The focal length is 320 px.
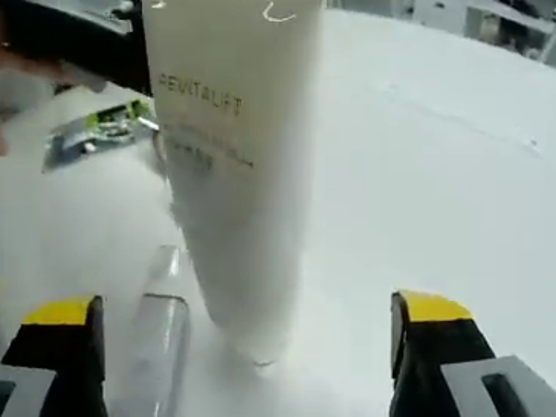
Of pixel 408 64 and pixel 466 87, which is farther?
pixel 408 64

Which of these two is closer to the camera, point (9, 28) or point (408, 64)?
point (9, 28)

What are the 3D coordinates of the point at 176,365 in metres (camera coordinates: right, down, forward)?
(-0.058, 0.097, 0.173)

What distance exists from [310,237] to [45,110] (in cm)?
51.5

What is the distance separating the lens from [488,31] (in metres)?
2.267

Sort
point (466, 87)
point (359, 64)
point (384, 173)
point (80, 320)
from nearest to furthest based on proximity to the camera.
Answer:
point (80, 320) < point (384, 173) < point (466, 87) < point (359, 64)

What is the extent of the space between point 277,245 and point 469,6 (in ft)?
7.724

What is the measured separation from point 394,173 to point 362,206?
61 mm

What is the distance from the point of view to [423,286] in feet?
0.697

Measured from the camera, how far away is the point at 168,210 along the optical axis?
0.895ft

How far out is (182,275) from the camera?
0.731 feet

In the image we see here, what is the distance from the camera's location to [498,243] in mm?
231

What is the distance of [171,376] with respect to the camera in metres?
0.156

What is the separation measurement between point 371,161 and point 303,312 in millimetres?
181

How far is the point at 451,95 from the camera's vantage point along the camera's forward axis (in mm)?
439

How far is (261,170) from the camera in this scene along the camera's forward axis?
0.222ft

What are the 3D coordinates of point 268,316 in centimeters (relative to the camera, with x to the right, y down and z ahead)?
(-0.3, 3.9, 11.1)

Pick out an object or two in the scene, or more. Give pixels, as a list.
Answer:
- small clear bottle [148,356]
